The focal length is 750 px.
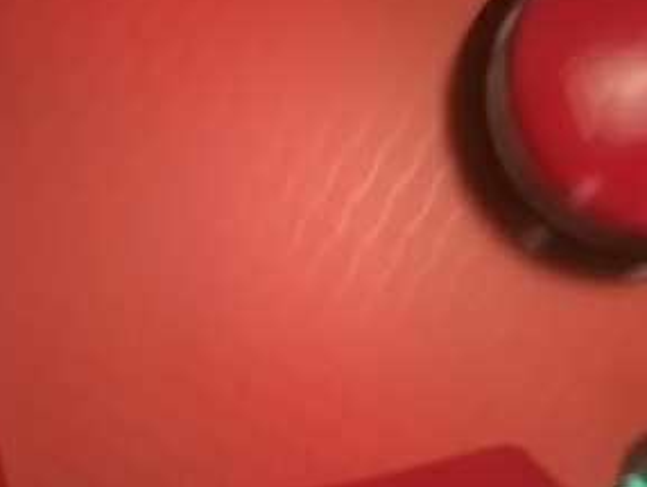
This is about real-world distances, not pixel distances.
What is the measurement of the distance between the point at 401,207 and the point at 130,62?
76 millimetres

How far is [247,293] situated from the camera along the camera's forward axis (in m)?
0.19

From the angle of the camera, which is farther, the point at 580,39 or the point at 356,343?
the point at 356,343

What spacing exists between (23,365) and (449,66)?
0.13 m

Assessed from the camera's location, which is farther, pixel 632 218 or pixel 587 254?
pixel 587 254

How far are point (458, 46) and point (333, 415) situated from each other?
99mm

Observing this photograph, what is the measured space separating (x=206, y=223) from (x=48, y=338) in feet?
0.16

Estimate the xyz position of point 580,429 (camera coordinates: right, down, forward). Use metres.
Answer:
(0.066, 0.048, 0.186)

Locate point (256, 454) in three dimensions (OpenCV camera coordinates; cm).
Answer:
(-1.7, 5.2, 18.4)

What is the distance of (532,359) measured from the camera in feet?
0.61

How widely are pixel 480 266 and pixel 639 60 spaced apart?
0.06 m

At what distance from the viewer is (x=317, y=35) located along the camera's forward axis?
0.19 meters

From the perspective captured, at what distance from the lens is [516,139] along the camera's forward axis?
15.5cm

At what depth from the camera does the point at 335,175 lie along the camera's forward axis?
189mm

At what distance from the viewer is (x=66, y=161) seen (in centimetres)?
18.8

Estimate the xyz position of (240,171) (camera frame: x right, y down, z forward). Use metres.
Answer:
(-0.021, -0.018, 0.189)

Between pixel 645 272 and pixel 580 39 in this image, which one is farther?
pixel 645 272

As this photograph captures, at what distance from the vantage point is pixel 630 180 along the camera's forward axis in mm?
153

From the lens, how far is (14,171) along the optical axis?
0.19m

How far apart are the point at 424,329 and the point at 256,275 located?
0.04 meters

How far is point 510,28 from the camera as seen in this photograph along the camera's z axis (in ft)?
0.53
